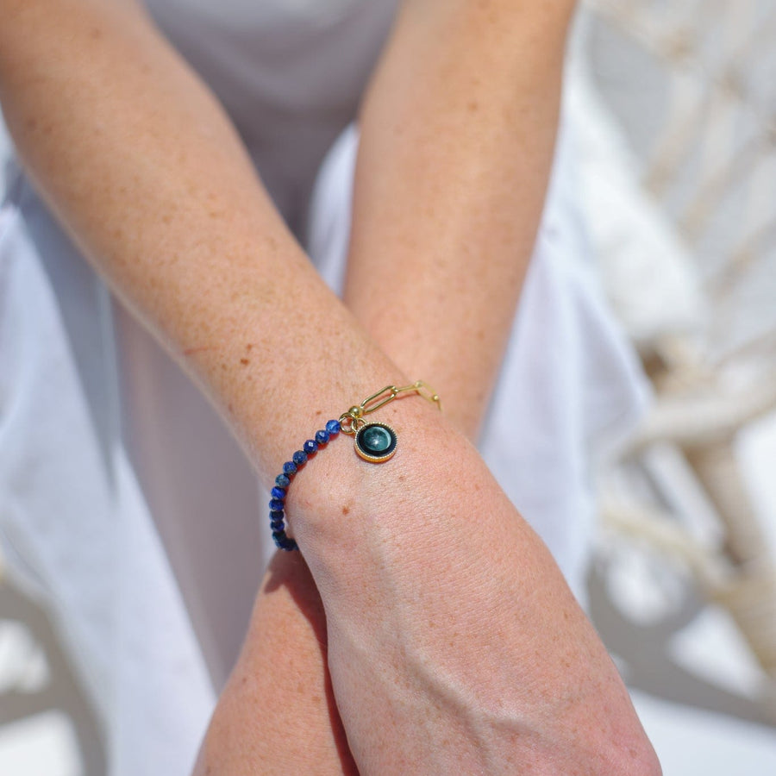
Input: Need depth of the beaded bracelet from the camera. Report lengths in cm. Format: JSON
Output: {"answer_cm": 30.7}
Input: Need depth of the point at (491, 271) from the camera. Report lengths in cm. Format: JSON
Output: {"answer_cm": 35.7}
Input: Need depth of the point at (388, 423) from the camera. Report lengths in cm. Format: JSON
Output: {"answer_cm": 31.3}
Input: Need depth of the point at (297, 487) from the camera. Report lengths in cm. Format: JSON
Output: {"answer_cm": 31.1}
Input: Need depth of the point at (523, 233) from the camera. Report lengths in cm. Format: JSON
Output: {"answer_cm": 36.3}
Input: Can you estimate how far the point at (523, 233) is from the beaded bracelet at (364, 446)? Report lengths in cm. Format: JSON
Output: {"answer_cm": 10.3}
